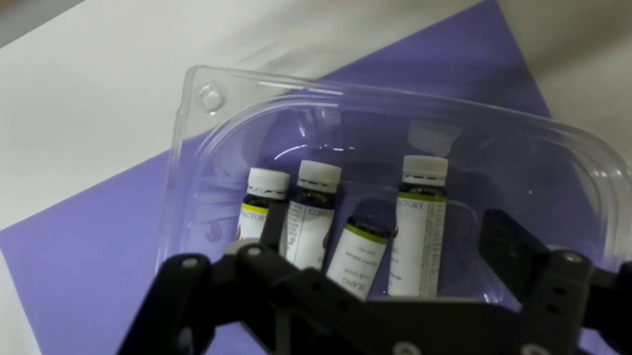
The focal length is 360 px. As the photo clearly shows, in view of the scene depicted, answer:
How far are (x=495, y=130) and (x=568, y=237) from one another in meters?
0.068

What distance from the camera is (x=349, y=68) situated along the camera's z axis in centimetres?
20.3

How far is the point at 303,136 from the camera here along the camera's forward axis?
0.672ft

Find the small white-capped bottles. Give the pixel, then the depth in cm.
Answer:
(419,236), 18.0 cm

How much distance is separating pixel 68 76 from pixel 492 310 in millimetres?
255

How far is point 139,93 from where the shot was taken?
0.217 meters

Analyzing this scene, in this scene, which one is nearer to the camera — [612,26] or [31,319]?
[612,26]

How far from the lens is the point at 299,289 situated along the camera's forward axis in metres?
0.090

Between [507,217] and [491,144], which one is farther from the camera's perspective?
[491,144]

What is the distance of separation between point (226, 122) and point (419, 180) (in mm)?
113

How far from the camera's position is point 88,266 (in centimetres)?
22.3

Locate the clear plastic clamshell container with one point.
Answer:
(211, 97)

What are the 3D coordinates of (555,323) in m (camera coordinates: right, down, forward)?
(0.052, 0.032, 0.079)

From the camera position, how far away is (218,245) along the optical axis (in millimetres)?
211

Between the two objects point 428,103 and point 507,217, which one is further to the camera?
point 428,103

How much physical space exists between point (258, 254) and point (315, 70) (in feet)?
0.414

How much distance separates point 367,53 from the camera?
0.662ft

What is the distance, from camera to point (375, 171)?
0.658ft

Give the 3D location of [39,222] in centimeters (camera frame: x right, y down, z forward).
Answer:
(-17.3, 2.7, 22.6)
